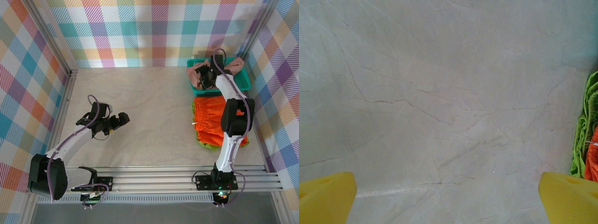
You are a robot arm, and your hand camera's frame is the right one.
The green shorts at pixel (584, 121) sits 394 mm from the camera.
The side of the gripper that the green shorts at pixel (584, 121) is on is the right.
